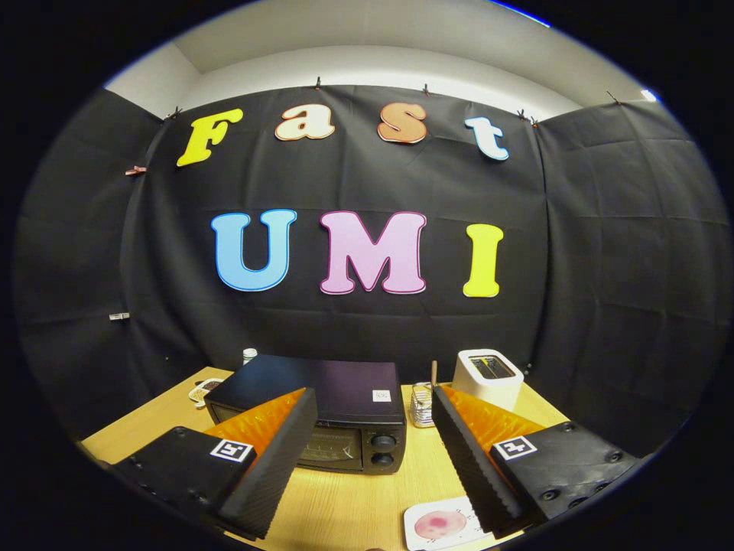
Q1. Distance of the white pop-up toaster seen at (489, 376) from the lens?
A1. roughly 17.8 inches

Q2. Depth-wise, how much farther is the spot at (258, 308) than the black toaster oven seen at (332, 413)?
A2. roughly 19.9 inches

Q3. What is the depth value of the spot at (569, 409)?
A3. roughly 26.2 inches

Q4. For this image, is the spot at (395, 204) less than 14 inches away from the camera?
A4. no

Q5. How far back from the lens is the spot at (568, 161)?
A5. roughly 30.3 inches

